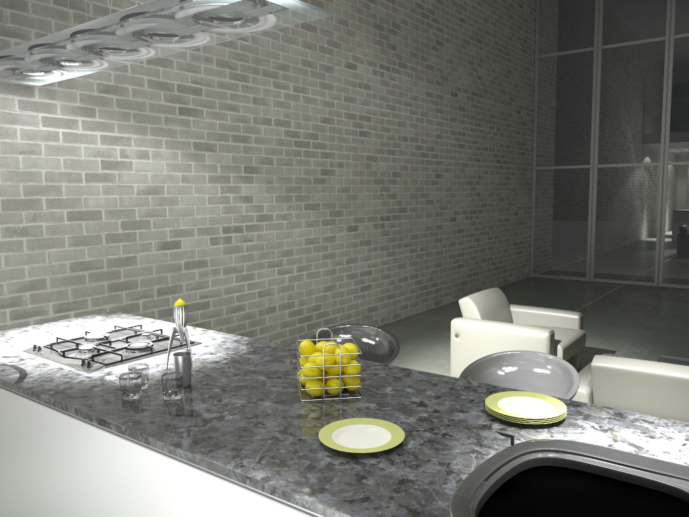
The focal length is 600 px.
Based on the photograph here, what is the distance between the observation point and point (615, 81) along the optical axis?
997 centimetres

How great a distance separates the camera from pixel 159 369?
7.00 feet

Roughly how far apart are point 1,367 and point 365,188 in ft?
16.3

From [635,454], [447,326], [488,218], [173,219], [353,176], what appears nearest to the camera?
[635,454]

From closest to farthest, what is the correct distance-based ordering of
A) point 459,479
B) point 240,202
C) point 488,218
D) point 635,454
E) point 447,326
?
point 459,479 → point 635,454 → point 240,202 → point 447,326 → point 488,218

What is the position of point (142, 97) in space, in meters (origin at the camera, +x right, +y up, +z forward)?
(-1.50, 1.19, 4.42)

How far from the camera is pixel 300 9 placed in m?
1.44

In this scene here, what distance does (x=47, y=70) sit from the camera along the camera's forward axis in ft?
6.85

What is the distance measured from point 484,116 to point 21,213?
7.12m

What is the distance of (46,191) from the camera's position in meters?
3.90

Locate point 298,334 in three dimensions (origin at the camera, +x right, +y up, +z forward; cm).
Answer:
(-46, -77, 598)

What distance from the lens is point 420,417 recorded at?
165 cm

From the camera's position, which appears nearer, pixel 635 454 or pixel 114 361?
pixel 635 454

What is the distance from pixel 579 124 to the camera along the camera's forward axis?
34.1 feet

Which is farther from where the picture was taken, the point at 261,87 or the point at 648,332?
the point at 648,332

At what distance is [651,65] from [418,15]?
15.0 feet

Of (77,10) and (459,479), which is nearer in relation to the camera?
(459,479)

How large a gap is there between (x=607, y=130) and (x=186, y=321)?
32.4 ft

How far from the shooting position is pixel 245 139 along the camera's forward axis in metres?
5.27

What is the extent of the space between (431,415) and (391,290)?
5674 millimetres

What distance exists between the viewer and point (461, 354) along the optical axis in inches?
196

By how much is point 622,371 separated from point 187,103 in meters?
3.64

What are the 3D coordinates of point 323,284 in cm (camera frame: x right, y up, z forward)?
(-22, -27, 626)
